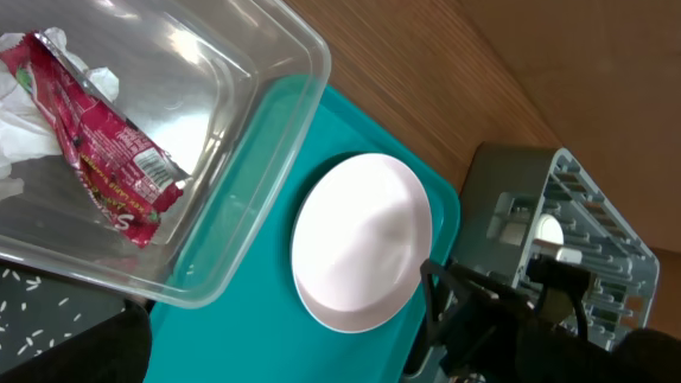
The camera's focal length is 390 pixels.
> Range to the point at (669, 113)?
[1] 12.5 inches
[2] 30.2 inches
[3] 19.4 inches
3
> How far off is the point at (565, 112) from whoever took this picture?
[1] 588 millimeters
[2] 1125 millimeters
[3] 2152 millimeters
1
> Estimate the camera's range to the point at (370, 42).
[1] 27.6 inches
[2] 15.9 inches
2
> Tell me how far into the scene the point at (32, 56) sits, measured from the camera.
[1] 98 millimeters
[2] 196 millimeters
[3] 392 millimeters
2
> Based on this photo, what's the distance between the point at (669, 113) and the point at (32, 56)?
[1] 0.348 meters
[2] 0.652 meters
2
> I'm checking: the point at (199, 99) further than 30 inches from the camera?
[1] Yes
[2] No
2
